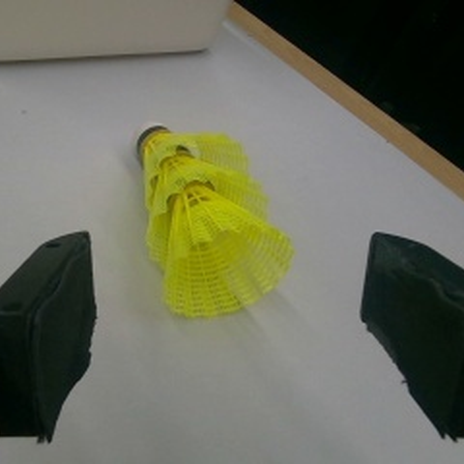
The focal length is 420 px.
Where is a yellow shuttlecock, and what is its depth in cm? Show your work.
Location: (219, 252)
Edge pixels: (182, 134), (240, 309)
Apparent size = sqrt((240 - 182)^2 + (309 - 134)^2) = 184 px
Real size: about 10.2 cm
Depth = focal length * real size / apparent size = 420 * 10.2 / 184 = 23.3 cm
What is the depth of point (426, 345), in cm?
7.7
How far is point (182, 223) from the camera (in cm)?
20.1
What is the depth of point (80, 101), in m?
0.306
